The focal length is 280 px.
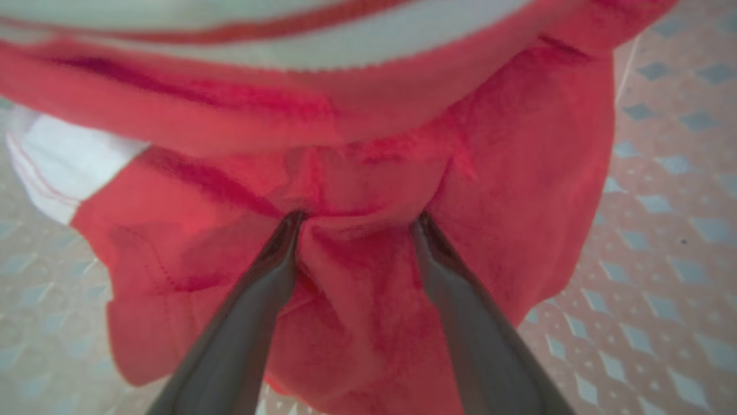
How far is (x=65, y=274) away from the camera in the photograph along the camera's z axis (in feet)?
0.328

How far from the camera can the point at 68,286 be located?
0.327ft

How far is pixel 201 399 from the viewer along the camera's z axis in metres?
0.049

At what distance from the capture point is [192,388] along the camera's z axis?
50mm

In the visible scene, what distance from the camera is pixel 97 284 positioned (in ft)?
0.354

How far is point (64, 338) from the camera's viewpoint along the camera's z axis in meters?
0.093

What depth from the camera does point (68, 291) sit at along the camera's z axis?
0.099 meters
